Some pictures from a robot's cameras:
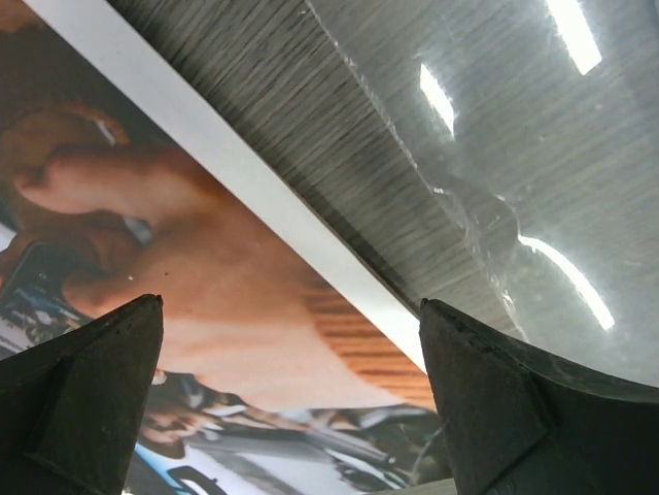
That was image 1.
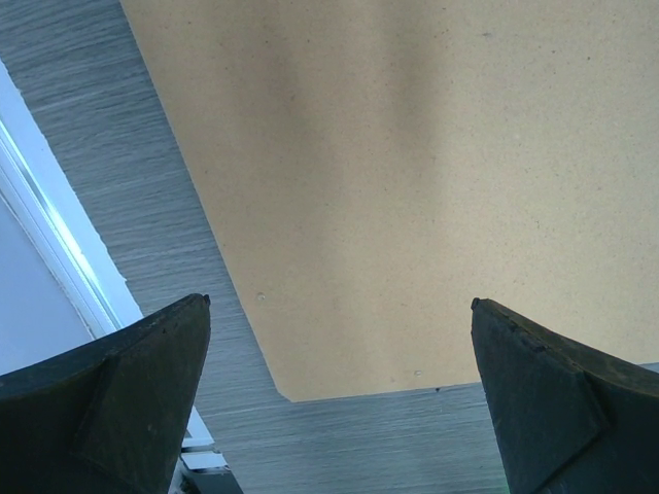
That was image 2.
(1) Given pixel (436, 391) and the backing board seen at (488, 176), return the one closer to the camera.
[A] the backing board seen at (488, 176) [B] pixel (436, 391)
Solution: [A] the backing board seen at (488, 176)
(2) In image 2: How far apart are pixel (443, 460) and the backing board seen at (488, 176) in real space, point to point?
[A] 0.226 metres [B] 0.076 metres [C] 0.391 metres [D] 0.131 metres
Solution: [A] 0.226 metres
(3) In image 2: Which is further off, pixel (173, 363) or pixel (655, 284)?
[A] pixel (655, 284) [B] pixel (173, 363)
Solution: [A] pixel (655, 284)
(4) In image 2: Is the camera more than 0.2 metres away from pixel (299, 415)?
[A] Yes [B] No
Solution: [A] Yes
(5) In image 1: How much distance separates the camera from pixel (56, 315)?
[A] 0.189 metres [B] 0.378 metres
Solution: [A] 0.189 metres
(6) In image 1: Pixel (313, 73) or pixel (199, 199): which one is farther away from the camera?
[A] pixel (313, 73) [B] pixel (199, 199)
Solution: [B] pixel (199, 199)
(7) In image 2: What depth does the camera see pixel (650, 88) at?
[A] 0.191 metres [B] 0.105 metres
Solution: [A] 0.191 metres
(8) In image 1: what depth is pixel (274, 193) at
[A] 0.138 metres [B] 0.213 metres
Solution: [A] 0.138 metres
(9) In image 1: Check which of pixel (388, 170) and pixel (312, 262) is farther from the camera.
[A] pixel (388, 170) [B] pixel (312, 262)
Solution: [B] pixel (312, 262)
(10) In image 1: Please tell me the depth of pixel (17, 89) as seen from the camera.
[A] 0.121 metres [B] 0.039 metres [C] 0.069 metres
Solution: [A] 0.121 metres
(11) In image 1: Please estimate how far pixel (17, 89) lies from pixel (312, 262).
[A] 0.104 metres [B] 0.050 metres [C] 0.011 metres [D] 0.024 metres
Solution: [A] 0.104 metres
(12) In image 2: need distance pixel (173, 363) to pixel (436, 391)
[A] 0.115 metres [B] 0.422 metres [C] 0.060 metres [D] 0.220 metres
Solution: [D] 0.220 metres
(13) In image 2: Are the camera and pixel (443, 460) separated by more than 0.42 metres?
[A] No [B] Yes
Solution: [A] No
